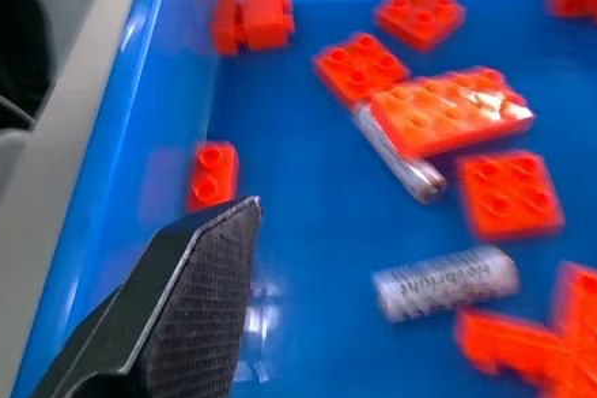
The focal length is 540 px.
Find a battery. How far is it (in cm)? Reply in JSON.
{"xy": [476, 275], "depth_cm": 18.3}
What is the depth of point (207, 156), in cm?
21.8
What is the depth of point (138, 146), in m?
0.173
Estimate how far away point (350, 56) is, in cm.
25.2
